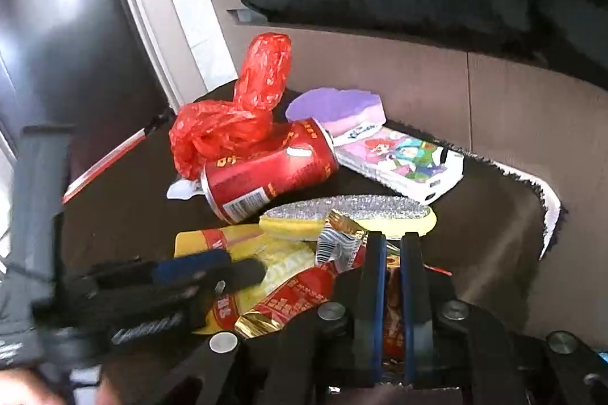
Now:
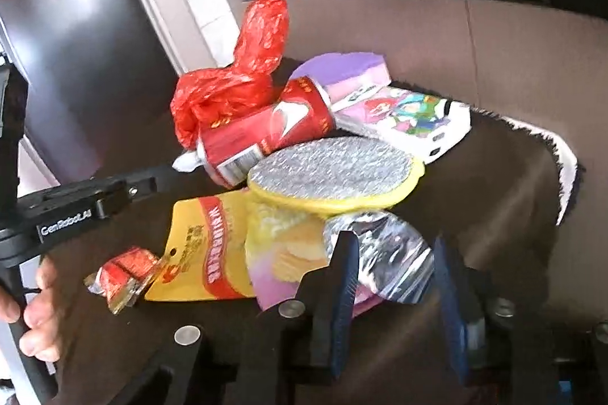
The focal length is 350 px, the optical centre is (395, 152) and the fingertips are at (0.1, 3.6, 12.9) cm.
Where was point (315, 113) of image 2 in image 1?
[319, 157]
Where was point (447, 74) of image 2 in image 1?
[441, 117]
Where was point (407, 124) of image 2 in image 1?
[407, 168]
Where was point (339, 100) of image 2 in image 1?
[339, 136]
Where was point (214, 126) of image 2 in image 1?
[220, 165]
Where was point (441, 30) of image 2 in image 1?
[439, 77]
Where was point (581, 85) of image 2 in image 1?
[569, 139]
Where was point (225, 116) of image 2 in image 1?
[228, 152]
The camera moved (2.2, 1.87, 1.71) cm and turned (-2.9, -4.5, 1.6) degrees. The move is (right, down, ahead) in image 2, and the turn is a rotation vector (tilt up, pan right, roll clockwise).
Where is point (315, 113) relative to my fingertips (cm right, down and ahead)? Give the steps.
Same point in image 1: (319, 157)
Lens distortion: small
Corrected for the turn = (319, 157) rotated by (2.9, 4.5, -1.6) degrees = (347, 141)
Disparity in x = 347 − 315 = 32 px
Pixels from centre = 347 − 395 = -48 px
Depth = (focal length × move right − pixels from centre × move ahead) ÷ disparity = (350 × 2.2 − (-48) × 1.71) ÷ 32 = (770 − (-82.08)) ÷ 32 = 852.08 ÷ 32 = 26.6 cm
Right of the camera = (x − centre x) × depth ÷ focal length = (315 − 395) × 26.6 ÷ 350 = -6.1 cm
Down from the camera = (y − centre y) × depth ÷ focal length = (113 − 152) × 26.6 ÷ 350 = -3.0 cm
Offset = (right, down, depth) − fingertips = (-6.1, -3.0, 26.6) − (0.1, 3.6, 12.9) = (-6.2, -6.6, 13.7) cm
Would closing now pinch that exact spot? no
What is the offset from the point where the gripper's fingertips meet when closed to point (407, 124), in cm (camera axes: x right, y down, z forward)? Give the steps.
Same point in image 1: (407, 168)
Lens distortion: small
Corrected for the turn = (407, 168) rotated by (2.9, 4.5, -1.6) degrees = (435, 150)
Disparity in x = 435 − 407 = 28 px
Pixels from centre = 435 − 395 = 40 px
Depth = (focal length × move right − pixels from centre × move ahead) ÷ disparity = (350 × 2.2 − 40 × 1.71) ÷ 28 = (770 − 68.4) ÷ 28 = 701.6 ÷ 28 = 25.1 cm
Right of the camera = (x − centre x) × depth ÷ focal length = (407 − 395) × 25.1 ÷ 350 = 0.9 cm
Down from the camera = (y − centre y) × depth ÷ focal length = (124 − 152) × 25.1 ÷ 350 = -2.0 cm
Offset = (right, down, depth) − fingertips = (0.9, -2.0, 25.1) − (0.1, 3.6, 12.9) = (0.8, -5.6, 12.2) cm
Would closing now pinch that exact spot? no
